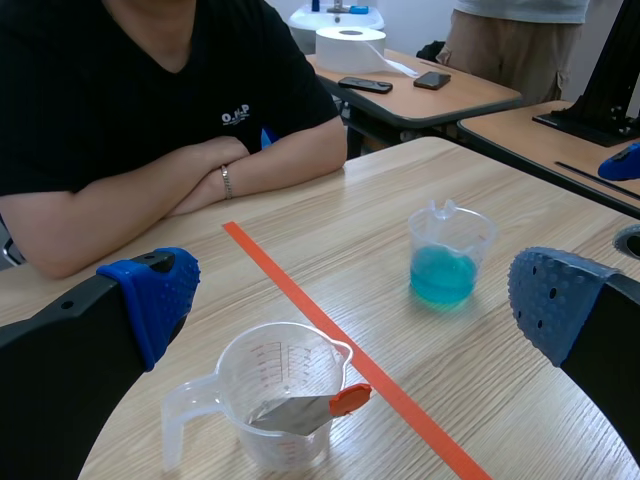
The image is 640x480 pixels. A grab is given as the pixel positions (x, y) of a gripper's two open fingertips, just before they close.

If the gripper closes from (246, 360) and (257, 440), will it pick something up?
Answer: No

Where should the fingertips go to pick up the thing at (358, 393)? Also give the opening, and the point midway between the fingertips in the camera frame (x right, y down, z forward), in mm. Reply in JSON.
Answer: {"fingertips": [[330, 385], [363, 466]], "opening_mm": 47, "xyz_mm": [12, 93, 207]}

